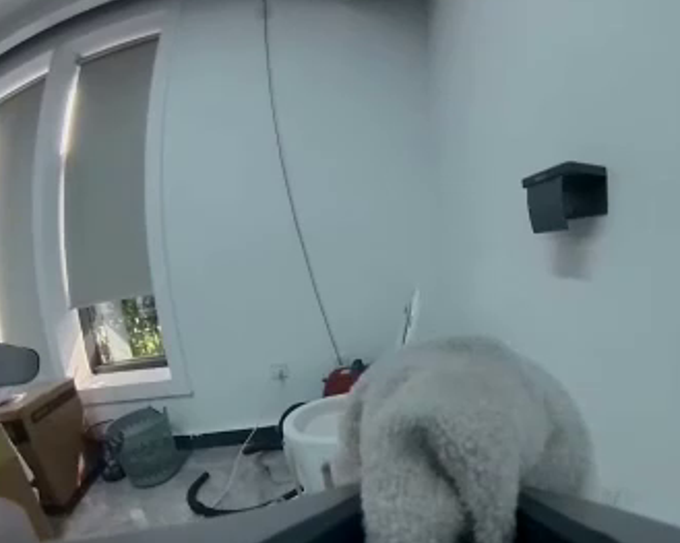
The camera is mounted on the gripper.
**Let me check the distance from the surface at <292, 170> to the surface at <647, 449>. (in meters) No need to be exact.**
Best guess: 1.76 meters.

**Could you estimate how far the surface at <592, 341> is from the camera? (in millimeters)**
Estimated at 509 millimeters.

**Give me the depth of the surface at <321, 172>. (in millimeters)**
Somewhere near 1635 millimeters.

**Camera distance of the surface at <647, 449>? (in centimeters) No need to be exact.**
Roughly 32 centimeters from the viewpoint.

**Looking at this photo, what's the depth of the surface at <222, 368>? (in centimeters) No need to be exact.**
Roughly 168 centimeters from the viewpoint.

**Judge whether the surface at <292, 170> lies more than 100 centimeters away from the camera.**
Yes.

